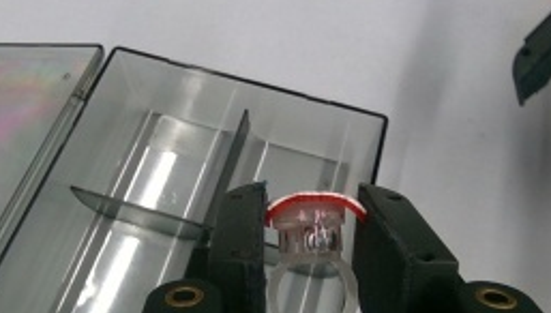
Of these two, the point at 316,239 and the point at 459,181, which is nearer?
the point at 316,239

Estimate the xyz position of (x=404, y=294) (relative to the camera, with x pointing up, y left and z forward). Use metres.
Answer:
(-0.022, -0.020, 0.072)

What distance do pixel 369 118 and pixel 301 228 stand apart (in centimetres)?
12.1

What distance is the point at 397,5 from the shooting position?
0.287 m

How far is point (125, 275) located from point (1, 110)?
109 millimetres

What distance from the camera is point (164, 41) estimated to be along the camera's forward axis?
26.7 centimetres

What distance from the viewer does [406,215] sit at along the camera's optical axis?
0.286 feet

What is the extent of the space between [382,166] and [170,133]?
108 mm

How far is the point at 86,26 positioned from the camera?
0.884ft

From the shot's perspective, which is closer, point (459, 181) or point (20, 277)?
point (20, 277)

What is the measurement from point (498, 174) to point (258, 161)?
0.400 feet

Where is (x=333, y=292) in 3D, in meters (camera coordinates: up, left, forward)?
(-0.061, -0.026, 0.204)

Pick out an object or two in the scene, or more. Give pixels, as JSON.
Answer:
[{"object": "clear ring", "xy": [305, 290]}, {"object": "smoke-grey clear box", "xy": [140, 181]}]

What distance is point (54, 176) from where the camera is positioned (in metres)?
0.189

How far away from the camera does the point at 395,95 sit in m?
0.256

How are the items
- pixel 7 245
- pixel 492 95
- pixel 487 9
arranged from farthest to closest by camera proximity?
pixel 487 9 → pixel 492 95 → pixel 7 245

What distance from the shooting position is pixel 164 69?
209mm

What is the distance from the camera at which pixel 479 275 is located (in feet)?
0.693
